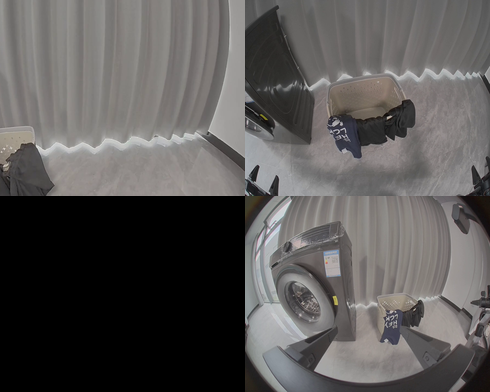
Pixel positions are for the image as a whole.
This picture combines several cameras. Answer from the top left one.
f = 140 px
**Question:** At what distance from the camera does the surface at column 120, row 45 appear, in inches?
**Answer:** 38.4 inches

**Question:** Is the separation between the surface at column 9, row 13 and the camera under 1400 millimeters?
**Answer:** yes

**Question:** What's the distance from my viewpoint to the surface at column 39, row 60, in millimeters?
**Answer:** 744 millimeters

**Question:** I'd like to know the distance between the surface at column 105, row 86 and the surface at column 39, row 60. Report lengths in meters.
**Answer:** 0.438 meters

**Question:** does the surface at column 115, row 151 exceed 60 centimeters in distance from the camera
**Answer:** yes

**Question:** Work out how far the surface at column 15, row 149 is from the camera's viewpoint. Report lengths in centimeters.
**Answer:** 55.1 centimeters

